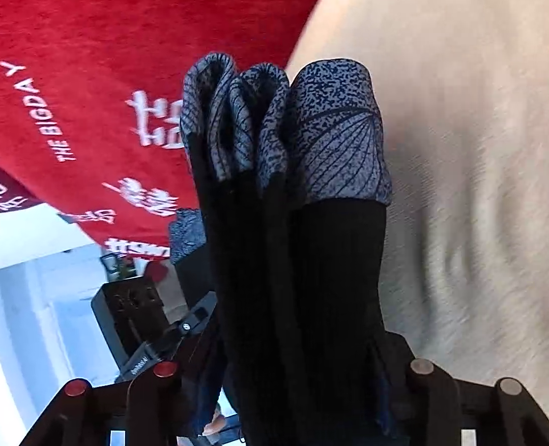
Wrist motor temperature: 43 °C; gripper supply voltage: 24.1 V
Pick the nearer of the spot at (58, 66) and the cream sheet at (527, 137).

the cream sheet at (527, 137)

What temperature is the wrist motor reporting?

The wrist motor is reporting 43 °C.

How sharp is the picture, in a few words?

Mostly clear, slightly soft

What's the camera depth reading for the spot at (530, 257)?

8.8 centimetres

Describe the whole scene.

A black piece of clothing with dark blue patterned ends hangs close to the camera, above the black gripper at the bottom edge. Behind it are a wrinkled cream surface and a red area with white lettering. Part of another black robot arm is visible on the left.

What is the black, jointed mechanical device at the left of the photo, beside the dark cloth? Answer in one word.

Robot

